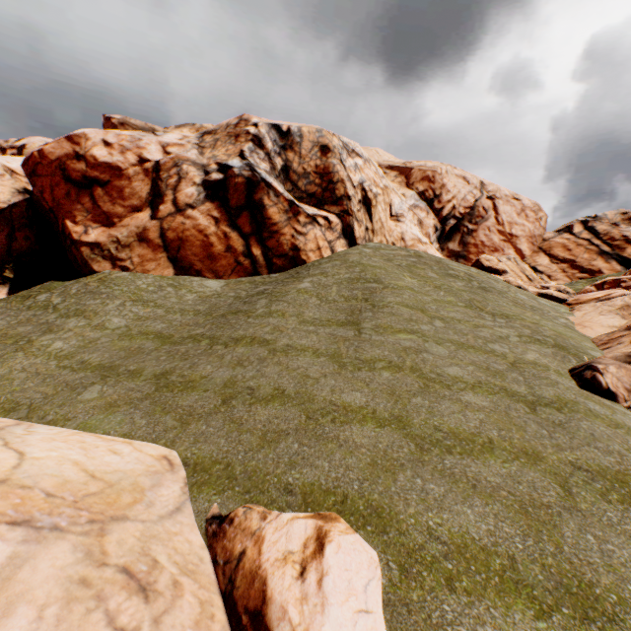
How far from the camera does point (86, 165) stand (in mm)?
23781

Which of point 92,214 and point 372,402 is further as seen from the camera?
point 92,214

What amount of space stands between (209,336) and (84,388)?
5.18 metres

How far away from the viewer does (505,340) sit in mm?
14602

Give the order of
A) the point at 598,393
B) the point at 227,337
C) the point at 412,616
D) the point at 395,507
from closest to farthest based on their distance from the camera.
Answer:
the point at 412,616, the point at 395,507, the point at 598,393, the point at 227,337

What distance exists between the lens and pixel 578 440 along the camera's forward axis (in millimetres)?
8203

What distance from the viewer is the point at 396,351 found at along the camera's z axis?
12.8 meters

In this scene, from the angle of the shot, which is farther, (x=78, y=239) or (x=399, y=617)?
(x=78, y=239)

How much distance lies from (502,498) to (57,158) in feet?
106

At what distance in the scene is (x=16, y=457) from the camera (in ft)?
19.3

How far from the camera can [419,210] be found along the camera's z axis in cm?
4519

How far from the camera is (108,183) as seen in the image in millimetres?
24266

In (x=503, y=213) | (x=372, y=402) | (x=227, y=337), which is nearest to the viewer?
(x=372, y=402)

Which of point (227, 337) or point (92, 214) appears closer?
point (227, 337)

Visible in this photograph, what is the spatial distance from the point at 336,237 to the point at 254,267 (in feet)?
26.3

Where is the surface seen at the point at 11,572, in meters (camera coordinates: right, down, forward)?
(-3.97, 3.35, 4.12)

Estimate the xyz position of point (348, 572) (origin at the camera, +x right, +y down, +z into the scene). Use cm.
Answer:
(53, 415, 510)

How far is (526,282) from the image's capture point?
3734 centimetres

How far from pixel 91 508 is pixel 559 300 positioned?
3583 centimetres

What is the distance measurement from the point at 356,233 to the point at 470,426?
77.0ft

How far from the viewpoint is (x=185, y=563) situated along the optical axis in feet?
17.9

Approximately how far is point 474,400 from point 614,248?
2117 inches

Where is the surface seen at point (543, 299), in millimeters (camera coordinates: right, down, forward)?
(20381, -1453, 28172)
